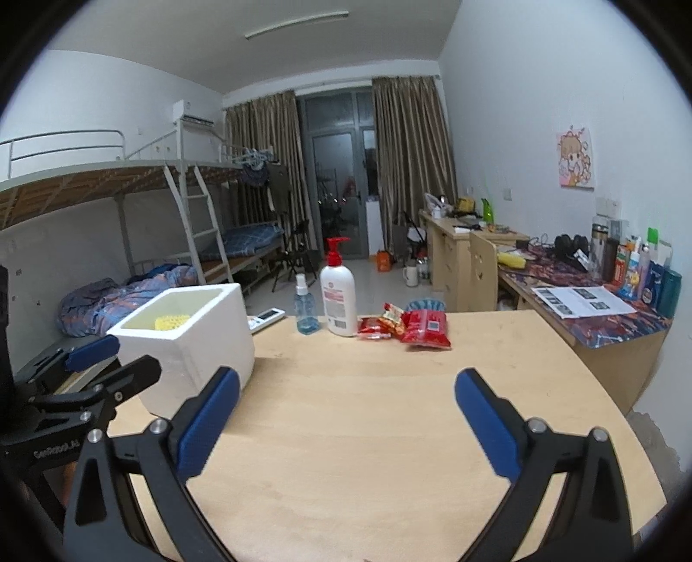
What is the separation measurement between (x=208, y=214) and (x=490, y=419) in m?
3.927

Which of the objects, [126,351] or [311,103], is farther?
[311,103]

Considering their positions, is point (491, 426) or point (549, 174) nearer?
point (491, 426)

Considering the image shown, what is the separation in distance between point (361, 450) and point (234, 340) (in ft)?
0.800

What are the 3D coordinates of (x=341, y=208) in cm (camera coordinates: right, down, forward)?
(-7.6, -125.8, 376.9)

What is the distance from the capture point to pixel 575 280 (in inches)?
26.75

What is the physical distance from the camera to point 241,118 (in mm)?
3219

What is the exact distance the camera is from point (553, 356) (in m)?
0.378

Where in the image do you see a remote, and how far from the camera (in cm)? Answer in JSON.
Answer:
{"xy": [266, 318], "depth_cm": 60.8}

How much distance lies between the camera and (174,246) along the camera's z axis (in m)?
2.618

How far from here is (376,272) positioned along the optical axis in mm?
3343

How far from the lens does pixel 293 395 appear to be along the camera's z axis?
385 mm

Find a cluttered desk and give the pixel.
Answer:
(606, 311)

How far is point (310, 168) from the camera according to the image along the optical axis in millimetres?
3547

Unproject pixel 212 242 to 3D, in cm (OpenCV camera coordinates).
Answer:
(-185.8, -70.7, 327.1)

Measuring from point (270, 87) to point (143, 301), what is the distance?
3.653 metres

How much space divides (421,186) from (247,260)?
244.5cm

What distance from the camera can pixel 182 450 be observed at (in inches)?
2.27

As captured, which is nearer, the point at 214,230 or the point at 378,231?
the point at 214,230
